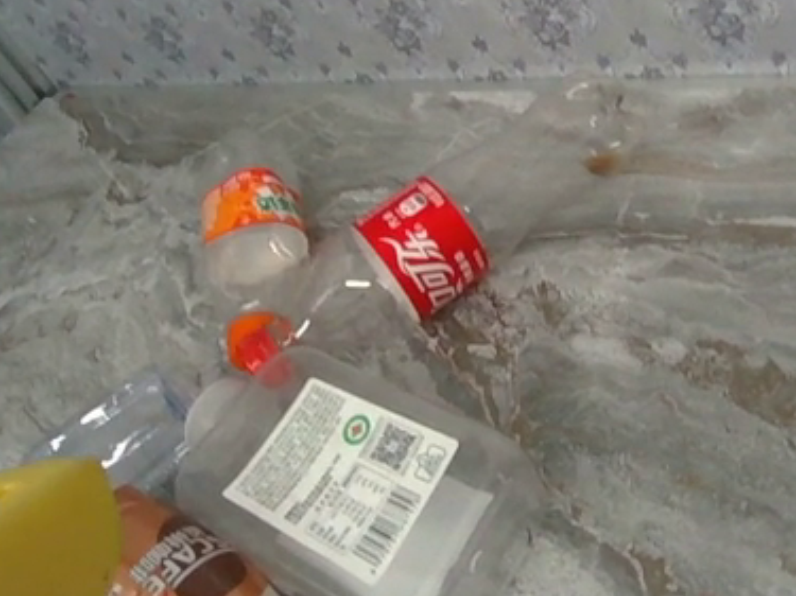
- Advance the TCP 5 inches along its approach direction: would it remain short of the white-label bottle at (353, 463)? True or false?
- true
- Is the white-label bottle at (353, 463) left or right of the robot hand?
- left
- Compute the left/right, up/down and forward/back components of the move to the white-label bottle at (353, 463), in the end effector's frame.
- left 2.6 inches / down 6.8 inches / forward 7.2 inches
